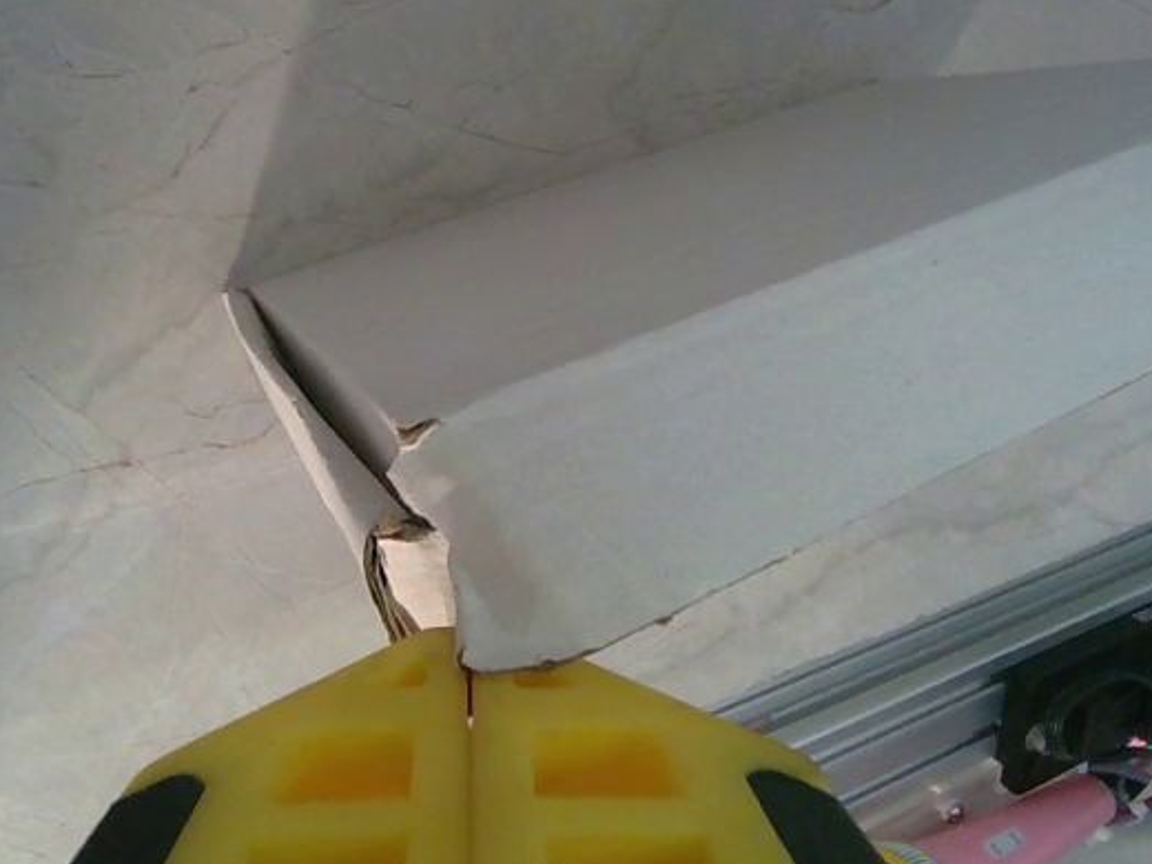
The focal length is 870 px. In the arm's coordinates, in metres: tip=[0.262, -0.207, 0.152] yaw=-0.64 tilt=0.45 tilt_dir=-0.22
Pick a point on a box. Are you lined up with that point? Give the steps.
Box: at (636, 379)
Where the gripper would land: (243, 356)
Offset right in the picture ≈ 0.023 m
Offset up in the picture ≈ 0.030 m (measured parallel to the ground, though from here the point appears below the landing spot)
Picture right, in the arm's axes = (cos(yaw), sin(yaw)) = (cos(-0.64), sin(-0.64)) = (0.802, -0.597)
Picture up, in the arm's axes = (-sin(yaw), cos(yaw)) = (0.597, 0.802)
Move = offset right × picture right + offset up × picture up = 0.023 × (0.802, -0.597) + 0.030 × (0.597, 0.802) = (0.036, 0.010) m
New position = tip + move = (0.262, -0.207) + (0.036, 0.010) = (0.298, -0.197) m
Length of the move = √(0.036² + 0.010²) = 0.037 m
Lined up (within 0.02 m)? 0.037 ≥ 0.02, so no
